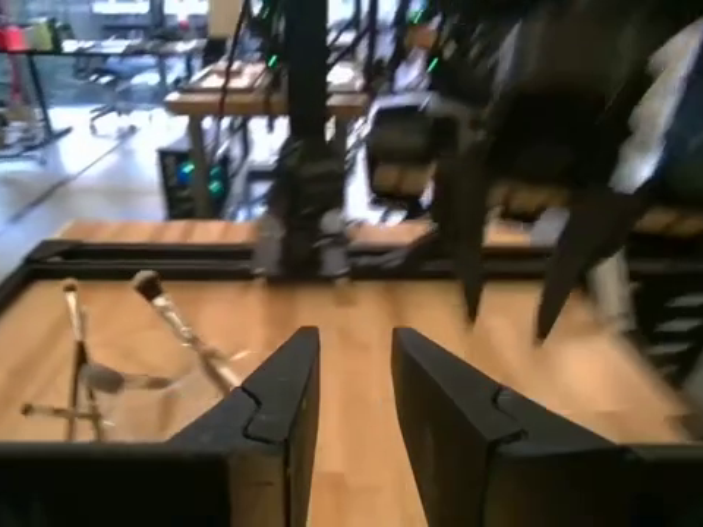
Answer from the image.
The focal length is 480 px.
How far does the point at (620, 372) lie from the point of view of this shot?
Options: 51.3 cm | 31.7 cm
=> 51.3 cm
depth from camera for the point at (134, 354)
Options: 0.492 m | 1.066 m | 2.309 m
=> 0.492 m
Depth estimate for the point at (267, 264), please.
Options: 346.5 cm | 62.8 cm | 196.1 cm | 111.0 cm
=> 62.8 cm
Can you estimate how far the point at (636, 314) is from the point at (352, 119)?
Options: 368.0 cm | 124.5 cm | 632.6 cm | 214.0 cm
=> 124.5 cm
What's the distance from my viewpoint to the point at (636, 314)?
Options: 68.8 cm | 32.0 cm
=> 68.8 cm
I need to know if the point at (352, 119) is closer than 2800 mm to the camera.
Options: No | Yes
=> Yes
